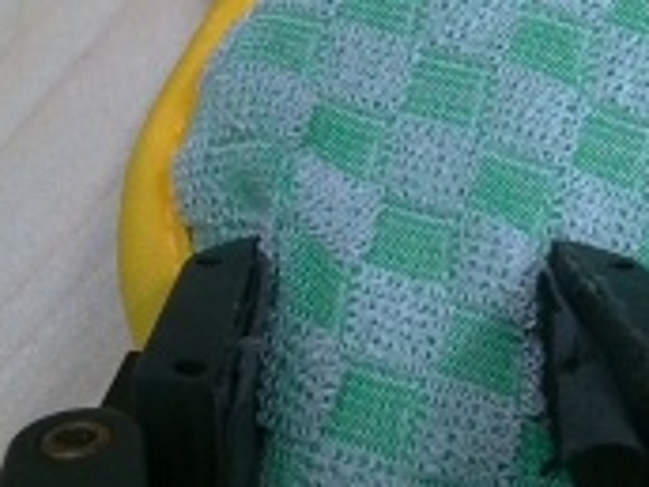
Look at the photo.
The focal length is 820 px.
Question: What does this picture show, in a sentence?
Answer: It shows a close-up of black gripper fingers on either side of a green and grey checked fabric with something yellow along its edge.

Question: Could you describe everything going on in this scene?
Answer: A green and grey checked piece of fabric fills most of the view, with a smooth yellow edge curving along its left side. Two black gripper fingers reach in from the bottom, one on either side of the fabric. A pale, light-coloured surface is visible on the left.

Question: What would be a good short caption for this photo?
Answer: Gripper fingers at a checked cloth

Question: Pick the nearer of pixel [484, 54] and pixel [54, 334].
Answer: pixel [484, 54]

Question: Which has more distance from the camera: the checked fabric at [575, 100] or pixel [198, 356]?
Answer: checked fabric at [575, 100]

